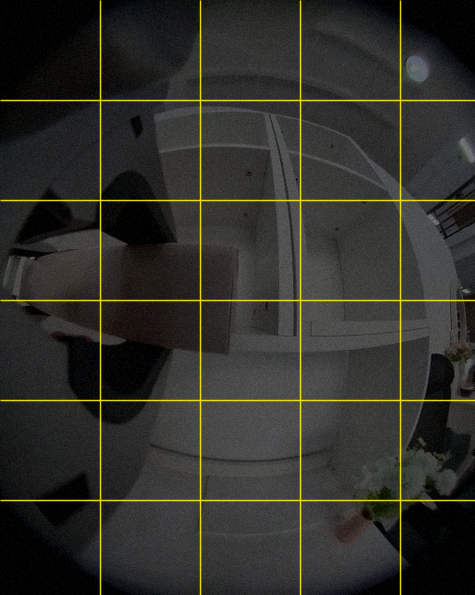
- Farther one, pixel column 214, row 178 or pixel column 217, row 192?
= pixel column 217, row 192
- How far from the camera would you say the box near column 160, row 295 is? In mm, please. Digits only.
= 71
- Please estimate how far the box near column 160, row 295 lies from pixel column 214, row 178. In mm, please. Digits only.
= 319
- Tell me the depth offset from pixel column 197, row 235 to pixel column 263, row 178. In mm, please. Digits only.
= -166
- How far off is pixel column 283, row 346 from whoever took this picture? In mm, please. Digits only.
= 123
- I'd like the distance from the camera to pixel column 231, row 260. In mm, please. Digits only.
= 72
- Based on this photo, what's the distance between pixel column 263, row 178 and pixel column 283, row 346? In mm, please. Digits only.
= 324
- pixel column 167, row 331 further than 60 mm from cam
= yes
